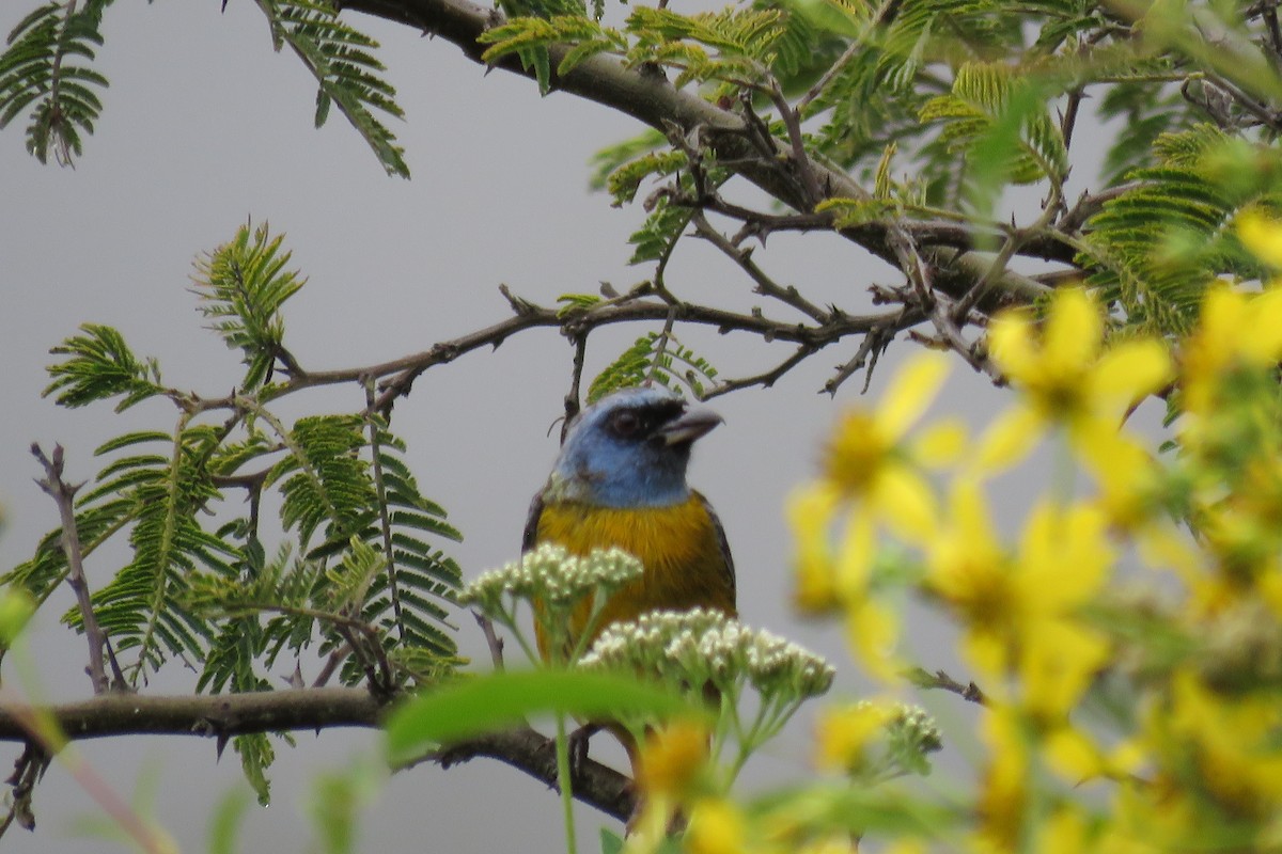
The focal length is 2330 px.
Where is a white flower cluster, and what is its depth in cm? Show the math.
Location: (707, 654)
Endpoints: (597, 639), (831, 673)
Size in the image = √((831 − 597)² + (673 − 639)²) = 236 px
Real size ≈ 6.4 cm
Distance from the camera = focal length × real size ÷ size in the image = 2330 × 6.4 ÷ 236 = 63.2 cm
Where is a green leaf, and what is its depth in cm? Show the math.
Location: (519, 706)
Endpoints: (389, 721), (699, 711)
Size in the image = √((699 − 389)² + (721 − 711)²) = 310 px
Real size ≈ 6.2 cm
Distance from the camera = focal length × real size ÷ size in the image = 2330 × 6.2 ÷ 310 = 46.6 cm
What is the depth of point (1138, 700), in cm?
47.7
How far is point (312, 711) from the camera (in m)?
0.93
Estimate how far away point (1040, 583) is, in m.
0.46
